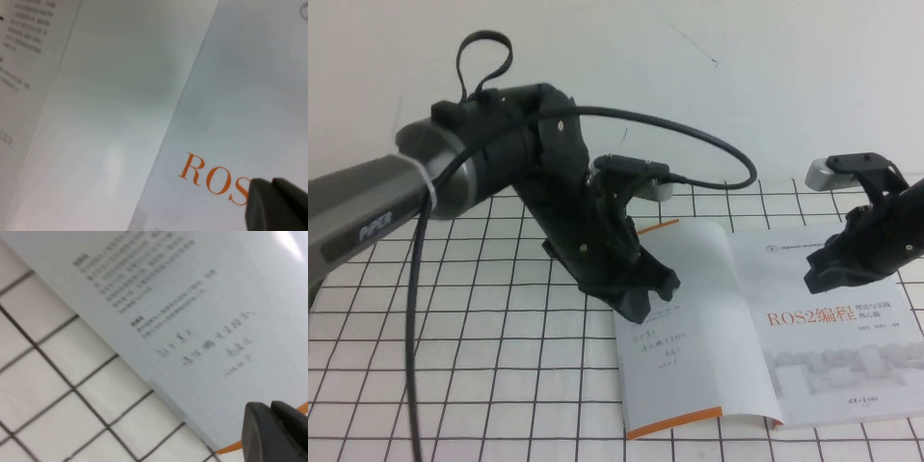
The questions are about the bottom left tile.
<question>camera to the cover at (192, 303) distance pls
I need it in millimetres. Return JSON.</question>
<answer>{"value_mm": 241}</answer>
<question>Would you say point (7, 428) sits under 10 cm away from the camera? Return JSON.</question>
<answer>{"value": false}</answer>
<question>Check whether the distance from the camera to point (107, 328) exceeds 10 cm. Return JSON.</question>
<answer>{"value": true}</answer>
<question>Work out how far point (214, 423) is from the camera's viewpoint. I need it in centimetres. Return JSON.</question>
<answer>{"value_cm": 26.6}</answer>
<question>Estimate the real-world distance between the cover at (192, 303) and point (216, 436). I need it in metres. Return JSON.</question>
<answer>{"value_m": 0.124}</answer>
